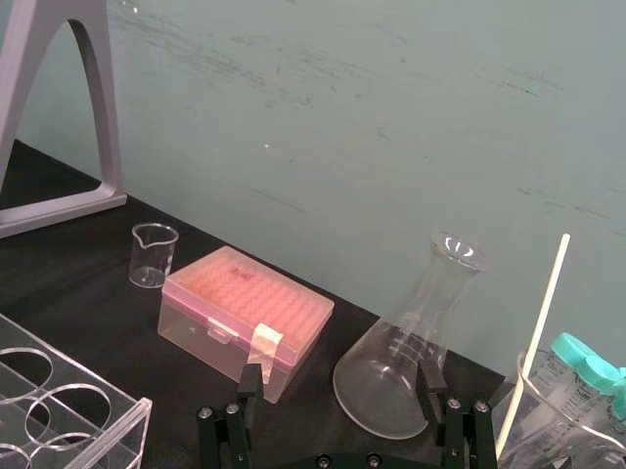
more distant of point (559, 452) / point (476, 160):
point (476, 160)
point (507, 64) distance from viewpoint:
53.8 cm
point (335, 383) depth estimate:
31.2 cm
